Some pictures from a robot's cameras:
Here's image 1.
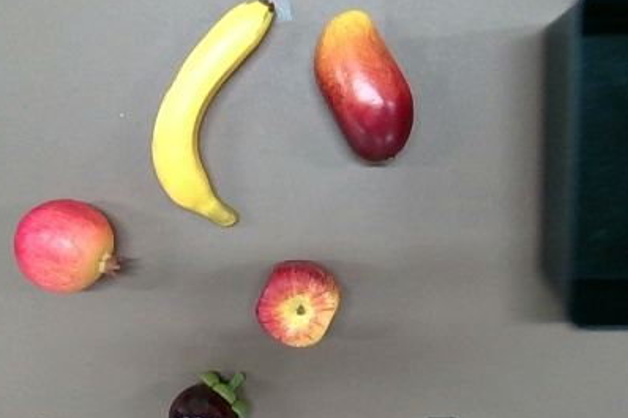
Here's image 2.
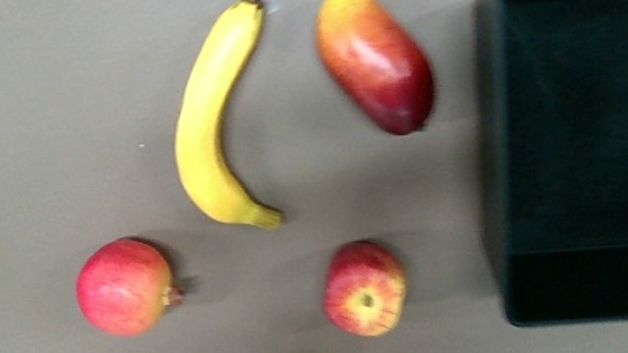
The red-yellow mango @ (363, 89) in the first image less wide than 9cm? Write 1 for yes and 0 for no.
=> 1
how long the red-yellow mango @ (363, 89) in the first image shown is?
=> 11.6cm
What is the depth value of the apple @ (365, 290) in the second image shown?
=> 47.2cm
